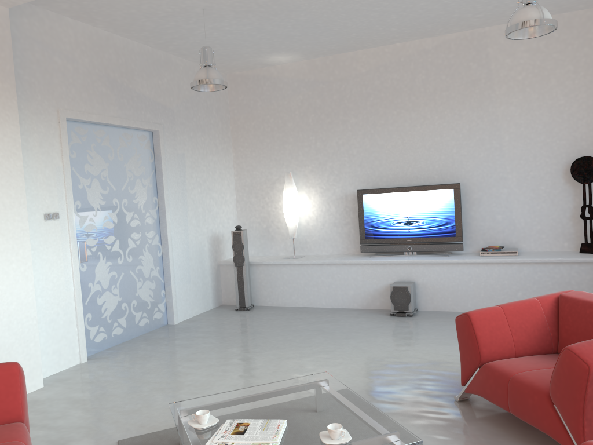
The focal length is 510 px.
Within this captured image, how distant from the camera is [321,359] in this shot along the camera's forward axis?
481 centimetres

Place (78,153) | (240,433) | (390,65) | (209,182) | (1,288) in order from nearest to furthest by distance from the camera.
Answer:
(240,433), (1,288), (78,153), (390,65), (209,182)

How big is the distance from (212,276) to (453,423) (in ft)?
15.4

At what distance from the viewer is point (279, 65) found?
7.64 m

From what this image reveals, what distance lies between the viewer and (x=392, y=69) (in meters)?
6.98

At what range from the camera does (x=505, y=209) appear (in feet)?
21.5

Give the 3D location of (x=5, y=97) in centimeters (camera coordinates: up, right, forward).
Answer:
(105, -245, 433)

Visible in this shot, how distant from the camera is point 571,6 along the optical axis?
19.3ft

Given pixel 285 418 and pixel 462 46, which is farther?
pixel 462 46

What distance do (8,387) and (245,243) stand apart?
4.38 metres

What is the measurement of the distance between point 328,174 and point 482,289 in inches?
104

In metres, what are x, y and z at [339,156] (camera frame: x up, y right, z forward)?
(0.94, 0.62, 7.38)

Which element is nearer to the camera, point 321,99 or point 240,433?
point 240,433

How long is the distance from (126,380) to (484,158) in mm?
4952

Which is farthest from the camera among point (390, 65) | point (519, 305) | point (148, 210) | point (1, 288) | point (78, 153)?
point (390, 65)

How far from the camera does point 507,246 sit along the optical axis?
21.5 feet

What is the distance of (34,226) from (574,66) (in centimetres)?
619

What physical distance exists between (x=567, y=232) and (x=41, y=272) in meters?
5.90

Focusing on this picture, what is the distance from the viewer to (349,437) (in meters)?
2.59

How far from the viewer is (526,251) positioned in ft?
21.2

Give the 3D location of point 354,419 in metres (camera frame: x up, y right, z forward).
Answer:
(-1.09, 0.32, 2.83)

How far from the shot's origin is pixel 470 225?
672 centimetres

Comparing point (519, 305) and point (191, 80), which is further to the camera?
point (191, 80)
